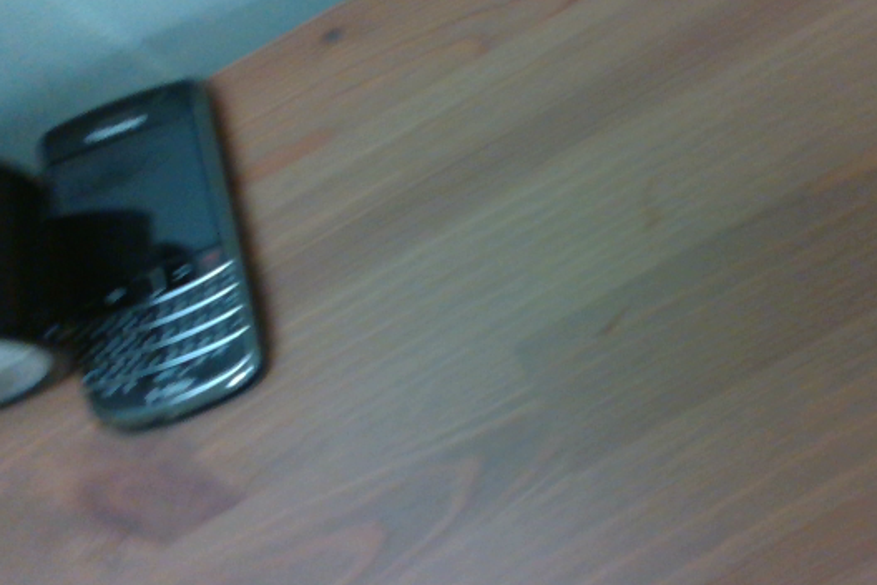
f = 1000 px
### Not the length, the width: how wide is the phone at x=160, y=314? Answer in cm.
Probably around 7.1cm.

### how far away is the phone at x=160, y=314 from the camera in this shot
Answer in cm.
Around 39.3cm.

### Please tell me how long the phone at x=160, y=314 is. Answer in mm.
It's 132mm long.

